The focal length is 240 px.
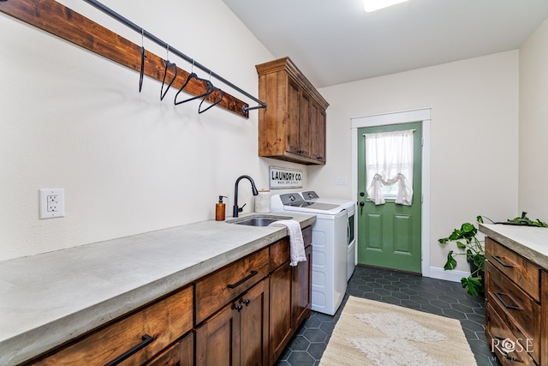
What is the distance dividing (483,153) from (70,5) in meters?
3.75

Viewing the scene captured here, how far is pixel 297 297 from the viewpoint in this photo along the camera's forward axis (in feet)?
5.86

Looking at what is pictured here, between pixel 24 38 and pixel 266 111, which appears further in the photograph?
pixel 266 111

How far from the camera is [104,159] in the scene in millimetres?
1153

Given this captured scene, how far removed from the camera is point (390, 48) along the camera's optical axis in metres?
2.59

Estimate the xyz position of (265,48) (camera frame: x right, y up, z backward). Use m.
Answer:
(-0.10, 1.47, -2.60)

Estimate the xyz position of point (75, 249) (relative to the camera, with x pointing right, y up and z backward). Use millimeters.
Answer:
(-824, -278, -992)

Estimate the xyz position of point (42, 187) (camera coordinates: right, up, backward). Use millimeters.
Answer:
(-926, -17, -954)

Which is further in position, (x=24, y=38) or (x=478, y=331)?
(x=478, y=331)

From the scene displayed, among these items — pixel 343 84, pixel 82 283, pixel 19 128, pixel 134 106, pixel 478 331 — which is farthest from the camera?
pixel 343 84

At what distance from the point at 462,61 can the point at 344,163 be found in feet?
5.91

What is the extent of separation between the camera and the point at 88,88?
3.59 ft

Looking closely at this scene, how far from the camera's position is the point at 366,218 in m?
3.35

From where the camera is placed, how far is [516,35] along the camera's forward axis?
7.78 ft

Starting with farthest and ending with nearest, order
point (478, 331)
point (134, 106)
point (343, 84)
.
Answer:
point (343, 84), point (478, 331), point (134, 106)

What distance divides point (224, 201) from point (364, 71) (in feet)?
8.35

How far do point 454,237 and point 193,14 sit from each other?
323cm

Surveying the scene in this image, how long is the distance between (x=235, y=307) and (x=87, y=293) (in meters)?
0.62

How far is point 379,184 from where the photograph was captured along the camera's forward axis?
324 centimetres

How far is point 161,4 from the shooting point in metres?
1.43

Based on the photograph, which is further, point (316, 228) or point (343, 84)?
point (343, 84)

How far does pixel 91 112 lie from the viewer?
1.11 meters

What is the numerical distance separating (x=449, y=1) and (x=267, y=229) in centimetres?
231
